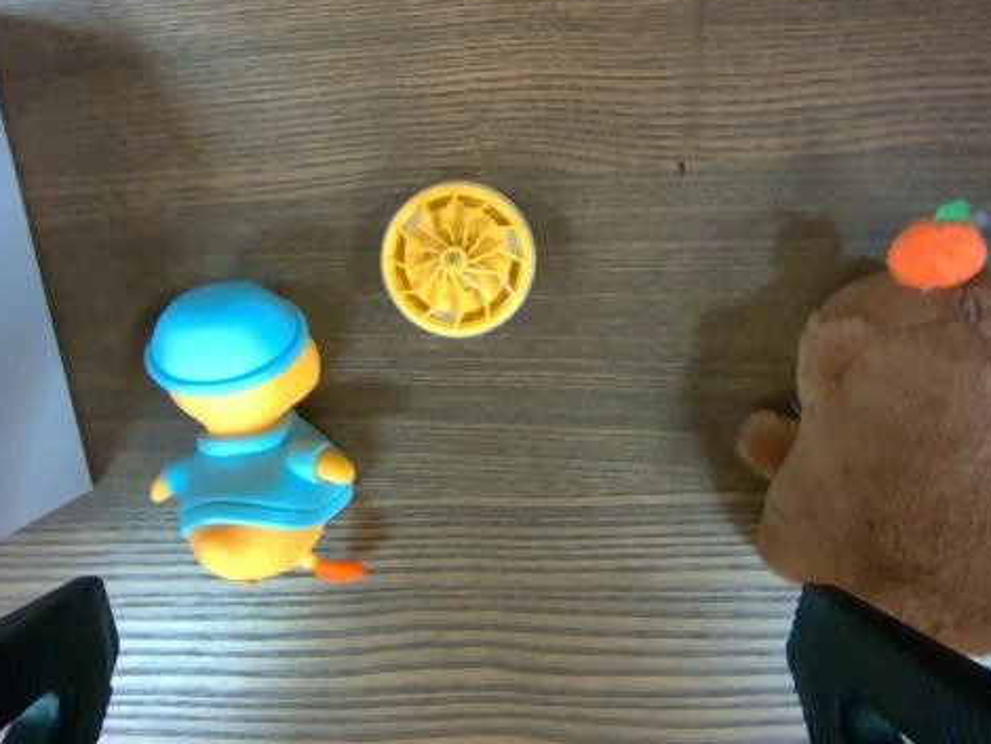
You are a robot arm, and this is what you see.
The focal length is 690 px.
[request] Suppose the image is a map with north at the top. Is the blue hat north of the brown plush toy?
[1] no [2] yes
[reply] 2
[request] Reading the image from right to left, which do you come to first, the yellow disc or the blue hat?
[1] the yellow disc [2] the blue hat
[reply] 1
[request] Between the yellow disc and the brown plush toy, which has the smaller pixel column number, counting from the image's left edge: the brown plush toy or the yellow disc?
[1] the brown plush toy [2] the yellow disc
[reply] 2
[request] To swap the brown plush toy and the blue hat, which way should someone at the camera slide the brown plush toy, right or left?
[1] left [2] right
[reply] 1
[request] In a coordinate system for this image where y increases upward, would the blue hat get a higher y value than the brown plush toy?
[1] yes [2] no
[reply] 1
